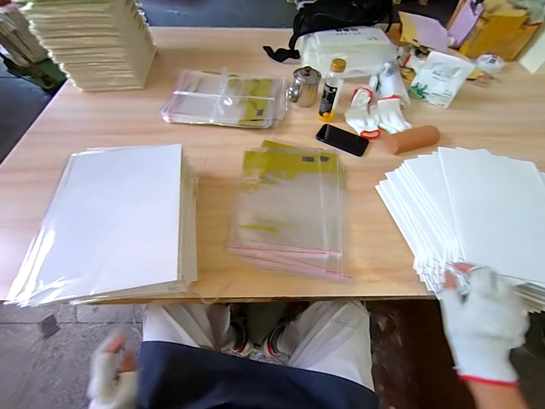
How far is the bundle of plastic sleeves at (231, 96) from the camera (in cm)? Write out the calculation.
Edges: (168, 100), (287, 108)
True size: about 39.7 cm
Size in pixels = sqrt((287 - 168)^2 + (108 - 100)^2) = 119 px
Focal length: about 240 px
Distance = focal length * true size / size in pixels = 240 * 39.7 / 119 = 80.1 cm
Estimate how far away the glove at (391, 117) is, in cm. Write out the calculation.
Edges: (383, 98), (397, 132)
True size: about 11.8 cm
Size in pixels = sqrt((397 - 383)^2 + (132 - 98)^2) = 37 px
Distance = focal length * true size / size in pixels = 240 * 11.8 / 37 = 76.5 cm
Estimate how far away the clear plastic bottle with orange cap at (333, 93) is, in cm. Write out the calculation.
Edges: (340, 58), (322, 120)
True size: about 19.2 cm
Size in pixels = sqrt((340 - 322)^2 + (120 - 58)^2) = 65 px
Distance = focal length * true size / size in pixels = 240 * 19.2 / 65 = 70.9 cm
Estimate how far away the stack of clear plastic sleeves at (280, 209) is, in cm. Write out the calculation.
Edges: (287, 145), (287, 271)
True size: about 32.4 cm
Size in pixels = 271 - 145 = 126 px
Distance = focal length * true size / size in pixels = 240 * 32.4 / 126 = 61.7 cm
